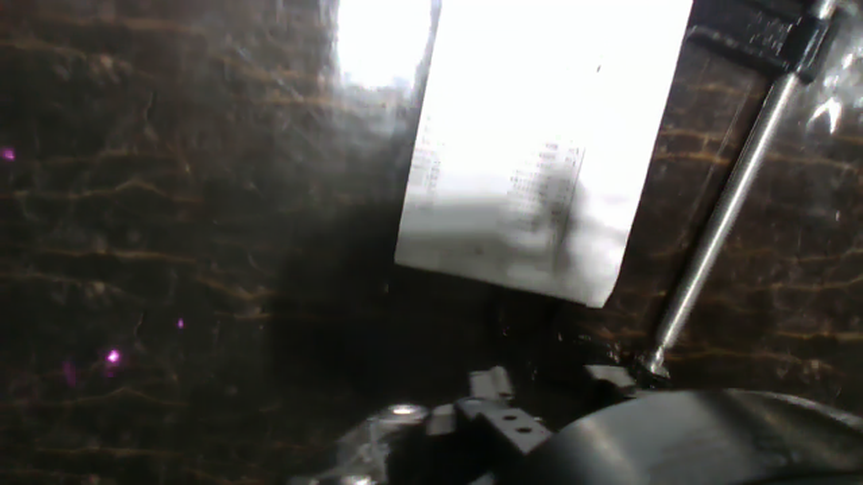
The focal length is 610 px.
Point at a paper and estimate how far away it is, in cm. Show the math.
Pixel: (553, 73)
Edge pixels: (423, 105), (650, 155)
Size in the image = √((650 − 423)² + (155 − 105)²) = 232 px
True size ≈ 15.0 cm
Distance = focal length × true size ÷ size in the image = 610 × 15.0 ÷ 232 = 39.4 cm
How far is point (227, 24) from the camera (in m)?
0.376
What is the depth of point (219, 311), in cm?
41.5
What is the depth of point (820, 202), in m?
0.432
